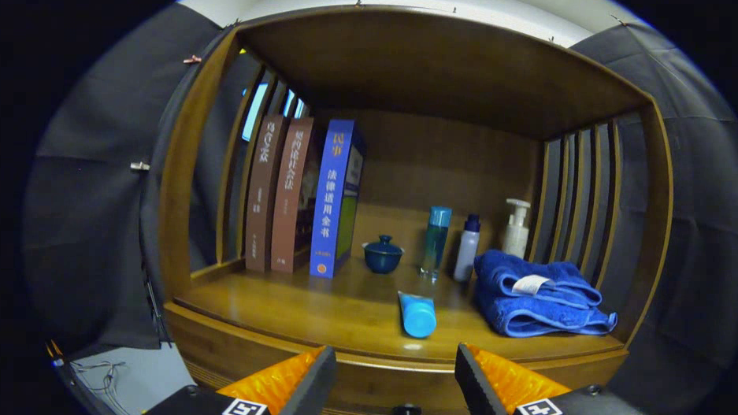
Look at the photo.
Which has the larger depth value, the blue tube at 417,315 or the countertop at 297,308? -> The countertop.
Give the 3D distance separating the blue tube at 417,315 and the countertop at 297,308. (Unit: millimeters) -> Approx. 129 millimeters.
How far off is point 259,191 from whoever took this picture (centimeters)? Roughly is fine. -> Approx. 36 centimeters.
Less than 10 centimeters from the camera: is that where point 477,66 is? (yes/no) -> No.
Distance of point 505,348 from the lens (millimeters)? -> Approx. 181 millimeters.
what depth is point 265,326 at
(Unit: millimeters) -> Approx. 195 millimeters.
